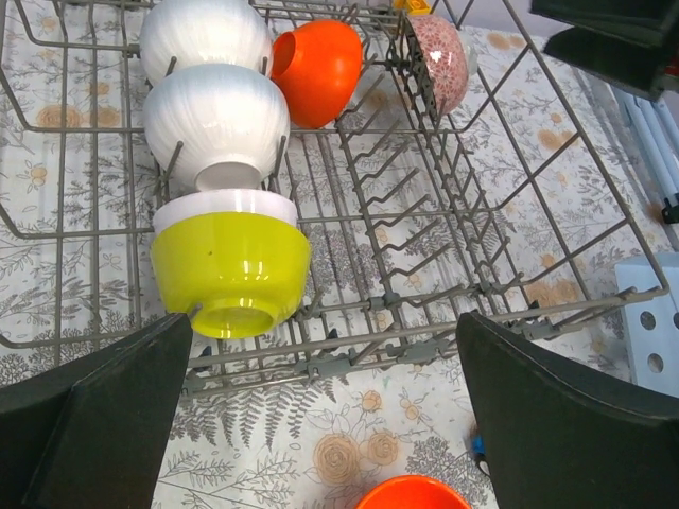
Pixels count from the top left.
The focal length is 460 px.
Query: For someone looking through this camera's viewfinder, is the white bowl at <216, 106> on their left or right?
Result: Left
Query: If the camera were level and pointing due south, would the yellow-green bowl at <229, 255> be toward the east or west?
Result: East
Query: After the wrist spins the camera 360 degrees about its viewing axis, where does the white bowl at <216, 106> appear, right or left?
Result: Left
